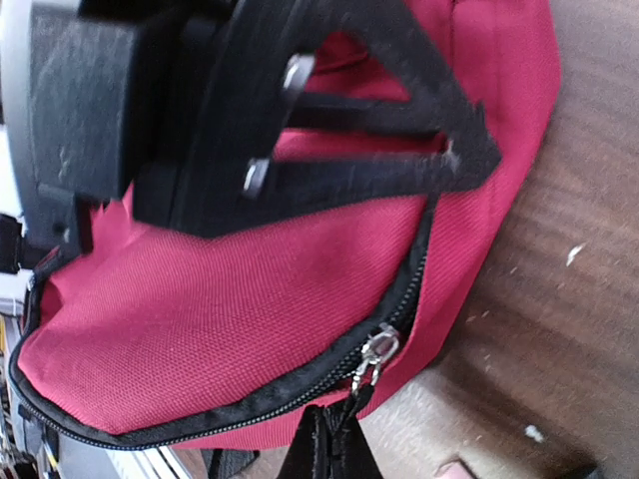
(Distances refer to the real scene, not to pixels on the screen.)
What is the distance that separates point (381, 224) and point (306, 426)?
6.1 cm

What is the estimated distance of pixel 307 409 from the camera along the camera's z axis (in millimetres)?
86

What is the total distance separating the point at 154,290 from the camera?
107mm

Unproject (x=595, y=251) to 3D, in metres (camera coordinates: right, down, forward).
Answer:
(0.098, 0.005, 0.095)

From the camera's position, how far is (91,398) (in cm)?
8.4

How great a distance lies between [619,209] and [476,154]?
0.072 m

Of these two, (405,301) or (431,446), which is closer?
(405,301)

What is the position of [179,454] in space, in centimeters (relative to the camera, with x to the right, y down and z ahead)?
(-10.9, 16.3, 20.2)

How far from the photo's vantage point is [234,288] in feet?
0.324

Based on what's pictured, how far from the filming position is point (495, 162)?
83 mm

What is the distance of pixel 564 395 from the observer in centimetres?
9.3

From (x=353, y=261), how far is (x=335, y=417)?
45mm

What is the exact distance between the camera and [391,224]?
10.0 cm

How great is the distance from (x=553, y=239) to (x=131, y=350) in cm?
15.1

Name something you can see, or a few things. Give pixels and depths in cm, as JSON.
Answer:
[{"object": "slider", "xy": [374, 349], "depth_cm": 9.0}]

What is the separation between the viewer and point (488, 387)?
110 mm
